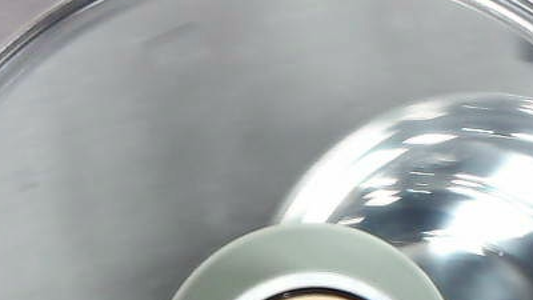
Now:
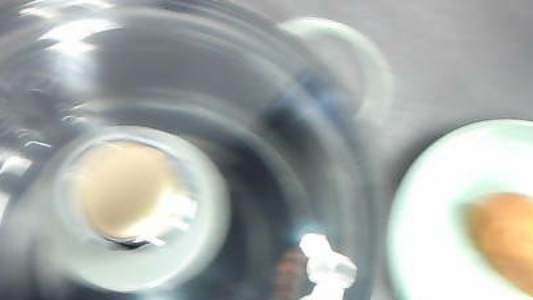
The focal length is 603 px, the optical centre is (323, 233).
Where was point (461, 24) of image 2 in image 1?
out of view
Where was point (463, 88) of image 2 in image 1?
out of view
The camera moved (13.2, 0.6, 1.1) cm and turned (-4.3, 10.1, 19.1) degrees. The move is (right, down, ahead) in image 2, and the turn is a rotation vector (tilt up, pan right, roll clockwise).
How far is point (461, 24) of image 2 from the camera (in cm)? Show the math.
In image 1: out of view, so can't triangulate
Depth ≈ 51.2 cm
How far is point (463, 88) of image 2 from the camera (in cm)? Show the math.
In image 1: out of view, so can't triangulate
Depth ≈ 50.0 cm
